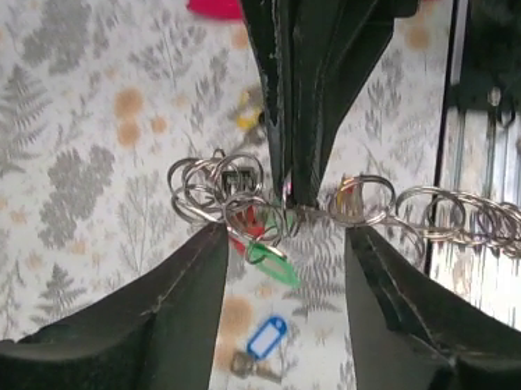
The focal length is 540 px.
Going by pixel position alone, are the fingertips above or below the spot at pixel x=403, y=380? above
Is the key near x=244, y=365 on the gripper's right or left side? left
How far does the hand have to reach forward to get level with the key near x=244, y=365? 10.9cm
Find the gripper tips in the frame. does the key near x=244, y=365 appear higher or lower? lower
